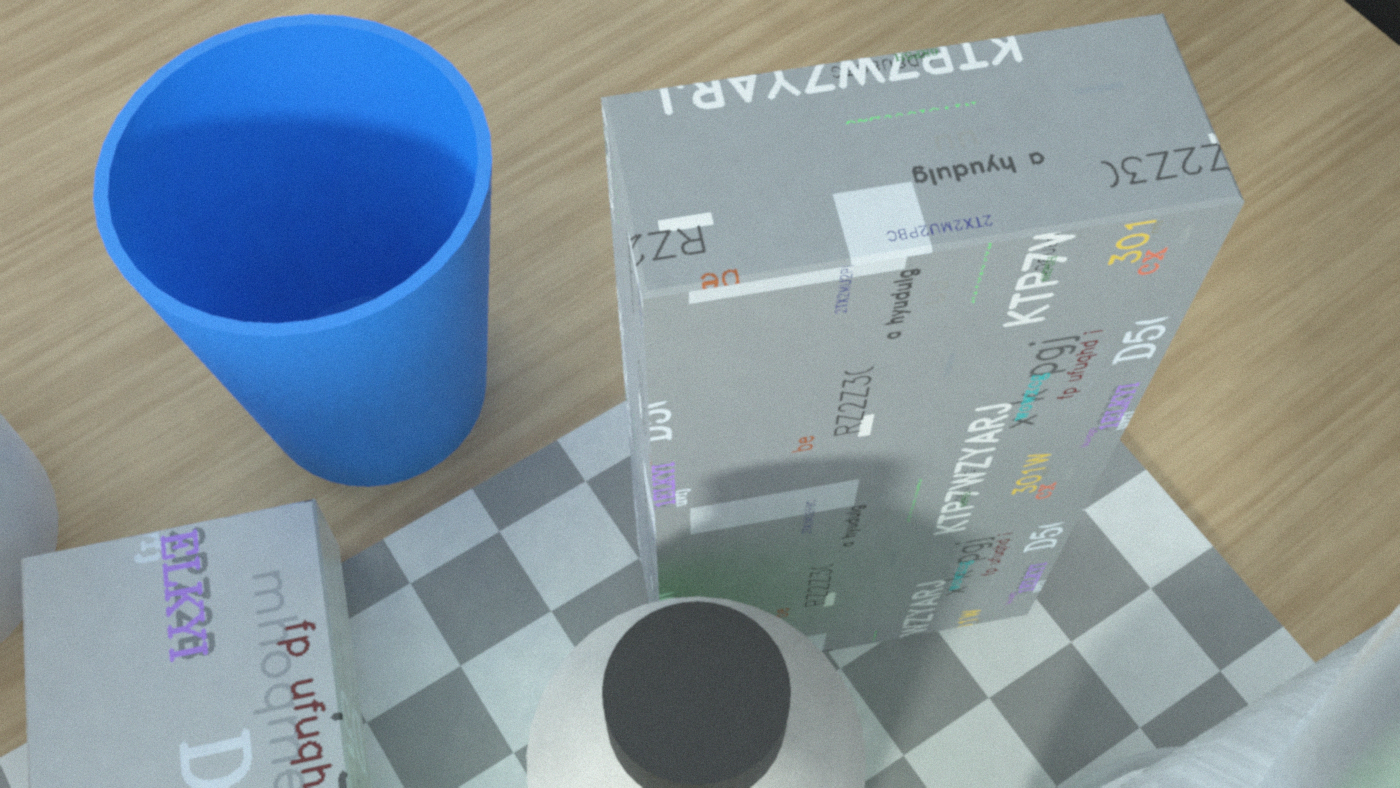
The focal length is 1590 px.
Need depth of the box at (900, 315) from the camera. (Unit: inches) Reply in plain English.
In camera coordinates, the box at (900, 315) has a depth of 9.7 inches.
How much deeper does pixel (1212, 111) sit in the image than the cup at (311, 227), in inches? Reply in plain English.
Depth-wise, pixel (1212, 111) exceeds the cup at (311, 227) by 2.4 inches.
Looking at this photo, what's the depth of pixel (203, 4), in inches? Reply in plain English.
From the look of it, pixel (203, 4) is 19.1 inches from the camera.
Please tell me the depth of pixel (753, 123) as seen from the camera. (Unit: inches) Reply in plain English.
The scene depth at pixel (753, 123) is 9.5 inches.
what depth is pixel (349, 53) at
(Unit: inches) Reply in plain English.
The z-distance from the camera to pixel (349, 53) is 14.2 inches.
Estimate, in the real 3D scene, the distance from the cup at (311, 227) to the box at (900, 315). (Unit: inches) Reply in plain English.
The estimated distance from the box at (900, 315) to the cup at (311, 227) is 8.2 inches.
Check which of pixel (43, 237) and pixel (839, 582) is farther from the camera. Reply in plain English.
Measured from the camera, the farther of pixel (43, 237) and pixel (839, 582) is pixel (43, 237).
